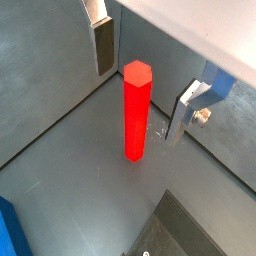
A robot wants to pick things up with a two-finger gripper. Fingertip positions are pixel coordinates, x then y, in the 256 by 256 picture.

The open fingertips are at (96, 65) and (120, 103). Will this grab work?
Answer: No

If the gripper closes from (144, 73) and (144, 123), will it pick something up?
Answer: Yes

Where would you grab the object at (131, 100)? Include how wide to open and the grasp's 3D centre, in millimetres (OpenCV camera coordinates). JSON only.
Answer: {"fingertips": [[116, 93], [157, 97]], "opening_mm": 60, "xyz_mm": [17, -36, 227]}

